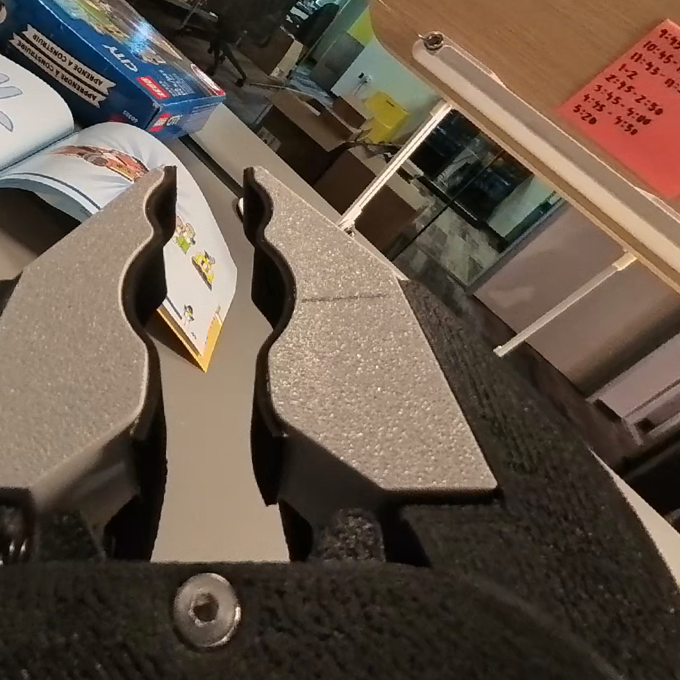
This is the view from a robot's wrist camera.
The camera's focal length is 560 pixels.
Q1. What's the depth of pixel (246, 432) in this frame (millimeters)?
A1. 240 millimeters

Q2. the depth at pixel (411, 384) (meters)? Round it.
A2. 0.08 meters

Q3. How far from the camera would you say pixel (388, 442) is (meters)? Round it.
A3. 0.08 meters

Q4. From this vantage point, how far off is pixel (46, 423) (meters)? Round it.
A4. 0.07 meters

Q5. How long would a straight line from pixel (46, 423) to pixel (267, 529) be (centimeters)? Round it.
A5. 16 centimeters

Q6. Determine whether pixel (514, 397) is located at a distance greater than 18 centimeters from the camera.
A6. No

